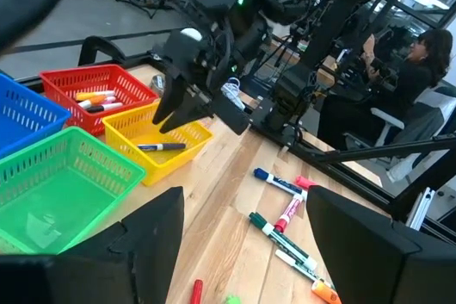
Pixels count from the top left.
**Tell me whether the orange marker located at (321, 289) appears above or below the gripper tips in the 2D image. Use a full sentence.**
In the 2D image, the orange marker located at (321, 289) is below the gripper tips.

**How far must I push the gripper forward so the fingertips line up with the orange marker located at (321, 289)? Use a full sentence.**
In the gripper's forward direction, the gap from the tips to the orange marker located at (321, 289) measures 0.200 m.

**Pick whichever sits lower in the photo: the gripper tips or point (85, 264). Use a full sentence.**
Point (85, 264) is lower in the photo.

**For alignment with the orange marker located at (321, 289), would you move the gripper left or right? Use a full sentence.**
To line up with the orange marker located at (321, 289), the gripper must shift right.

